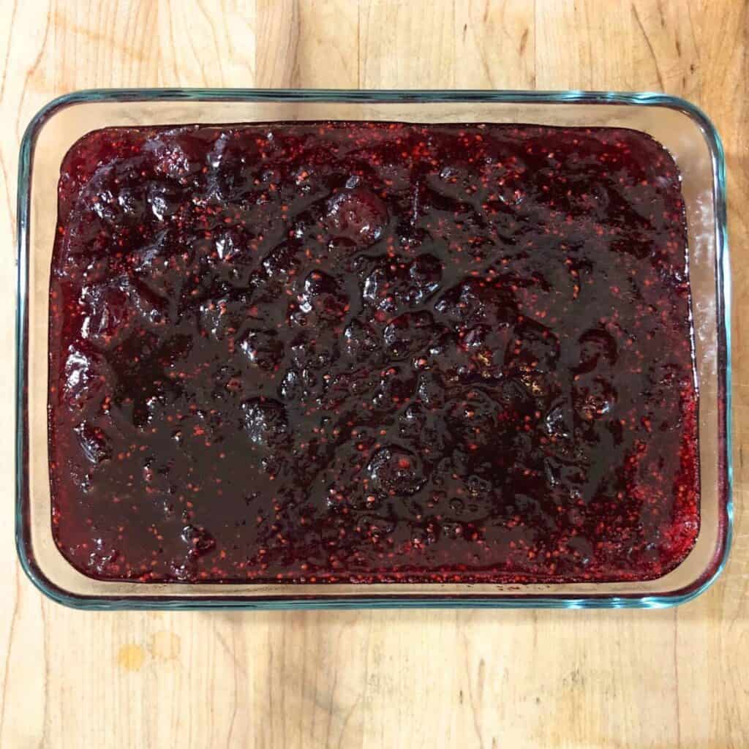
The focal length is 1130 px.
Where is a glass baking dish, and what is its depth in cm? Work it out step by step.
Pixel: (419, 110)
Endpoints: (21, 330), (728, 320)
Size in the image = sqrt((728 - 21)^2 + (330 - 320)^2) = 707 px
True size: about 22.0 cm
Depth = focal length * true size / size in the image = 1130 * 22.0 / 707 = 35.2 cm
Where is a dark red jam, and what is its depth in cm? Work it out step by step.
Pixel: (373, 355)
Endpoints: (54, 351), (692, 360)
Size in the image = sqrt((692 - 54)^2 + (360 - 351)^2) = 638 px
True size: about 19.5 cm
Depth = focal length * true size / size in the image = 1130 * 19.5 / 638 = 34.5 cm
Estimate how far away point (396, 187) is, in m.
0.347
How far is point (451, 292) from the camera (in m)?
0.345
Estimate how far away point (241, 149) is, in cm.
34.9
